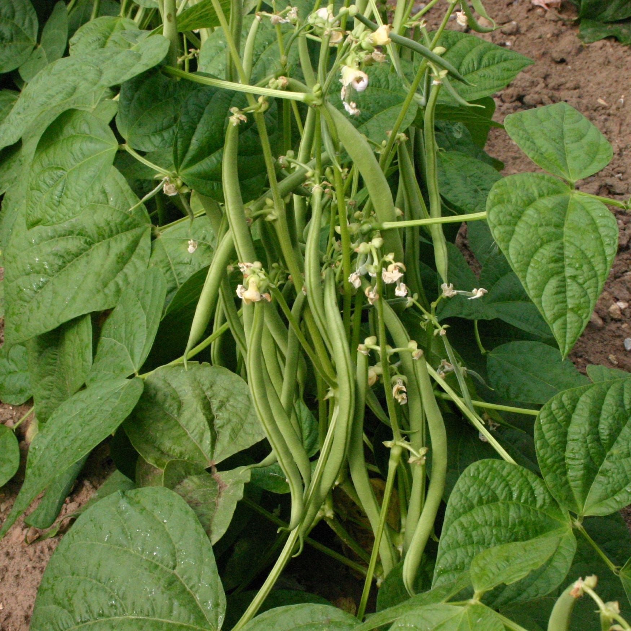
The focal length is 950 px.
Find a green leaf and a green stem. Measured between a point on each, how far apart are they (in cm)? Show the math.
Green leaf: at (555, 247), depth: about 50.2 cm
Green stem: at (381, 527), depth: about 54.2 cm
Gap in the image plane: about 18.1 cm
Depth gap = 54.2 - 50.2 = 4.0 cm
Straight-line distance = sqrt(gap in the image plane^2 + depth gap^2) = sqrt(18.1^2 + 4.0^2) = 18.5 cm
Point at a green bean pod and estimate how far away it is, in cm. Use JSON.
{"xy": [270, 419], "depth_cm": 53.3}
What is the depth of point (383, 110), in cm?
66.1
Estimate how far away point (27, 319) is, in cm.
70.5
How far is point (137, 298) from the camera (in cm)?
67.2
